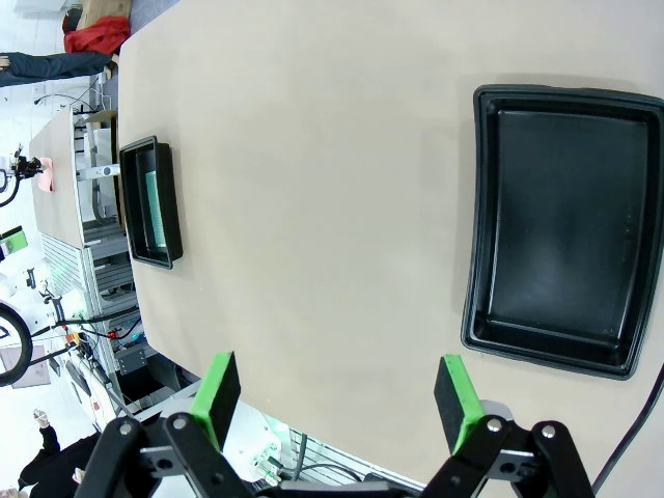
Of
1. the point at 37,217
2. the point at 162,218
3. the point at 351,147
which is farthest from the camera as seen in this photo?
the point at 37,217

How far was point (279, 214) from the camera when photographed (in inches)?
15.20

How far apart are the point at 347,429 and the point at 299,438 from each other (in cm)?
33.0

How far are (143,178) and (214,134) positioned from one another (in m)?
0.20

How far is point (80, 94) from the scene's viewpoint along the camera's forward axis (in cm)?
238.3

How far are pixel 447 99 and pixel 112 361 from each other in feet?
5.74

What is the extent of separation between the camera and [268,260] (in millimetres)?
412

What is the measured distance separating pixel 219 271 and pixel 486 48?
398 mm

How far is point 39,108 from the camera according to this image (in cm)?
213.6

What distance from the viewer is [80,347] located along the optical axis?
1498 millimetres

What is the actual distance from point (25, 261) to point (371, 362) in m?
3.01

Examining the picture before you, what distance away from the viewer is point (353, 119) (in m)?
0.31

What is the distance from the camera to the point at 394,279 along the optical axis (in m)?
0.33

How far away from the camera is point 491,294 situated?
0.27 m

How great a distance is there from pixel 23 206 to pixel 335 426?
2967 mm

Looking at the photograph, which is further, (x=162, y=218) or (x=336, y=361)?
(x=162, y=218)

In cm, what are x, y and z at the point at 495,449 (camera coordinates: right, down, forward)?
(4.2, 4.9, 8.0)

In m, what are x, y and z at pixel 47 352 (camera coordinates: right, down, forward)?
(-1.865, 0.608, 1.872)

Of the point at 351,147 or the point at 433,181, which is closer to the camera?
the point at 433,181

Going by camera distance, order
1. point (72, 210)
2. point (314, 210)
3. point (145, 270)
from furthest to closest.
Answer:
point (72, 210) → point (145, 270) → point (314, 210)

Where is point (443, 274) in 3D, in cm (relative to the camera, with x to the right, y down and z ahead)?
(9.2, 1.2, 29.6)

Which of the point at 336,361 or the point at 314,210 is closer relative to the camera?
the point at 314,210

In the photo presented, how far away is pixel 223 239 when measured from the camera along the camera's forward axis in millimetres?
451
